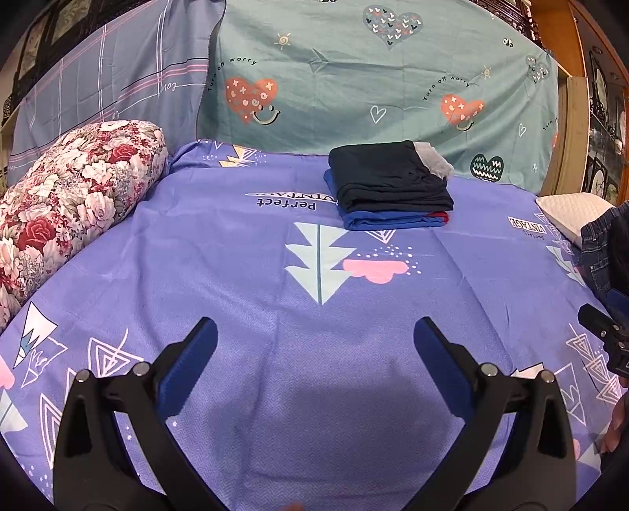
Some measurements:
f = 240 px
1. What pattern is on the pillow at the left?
It has a dense floral print with red, pink and white flowers.
2. Does the purple printed sheet at (236, 275) lie farther from the camera than the surface at (394, 339)?
Yes
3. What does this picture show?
It shows a bed with a small stack of folded clothes on it, seen from behind a pair of dark gripper jaws.
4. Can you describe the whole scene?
A bed is covered with a purple-blue sheet printed with triangles and other shapes, and a folded pile of dark and blue fabric sits toward the back. A floral pillow is on the left, and fabric with hearts hangs behind the bed. Black gripper jaws with blue pads reach in from the bottom, and more of a similar device and part of a hand show at the right edge.
